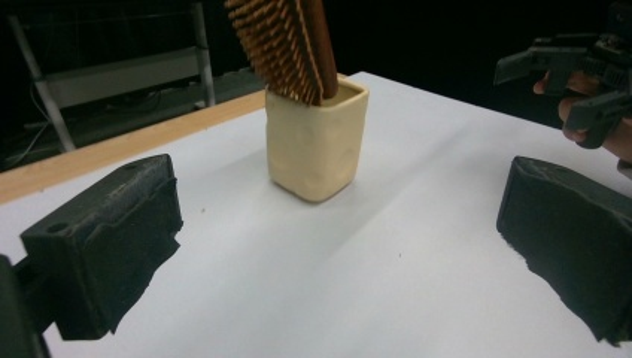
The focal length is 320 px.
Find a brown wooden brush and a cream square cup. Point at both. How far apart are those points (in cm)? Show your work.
Brown wooden brush: pixel (279, 26), depth ≈ 22.2 cm
Cream square cup: pixel (315, 133), depth ≈ 28.9 cm
Offset in the image plane ≈ 6.9 cm
Depth offset = 28.9 - 22.2 = 6.7 cm
Distance = √(offset in the image plane² + depth offset²) = √(6.9² + 6.7²) = 9.6 cm
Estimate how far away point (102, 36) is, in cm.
156.8
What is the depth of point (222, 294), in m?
0.251
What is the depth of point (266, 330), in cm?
23.0
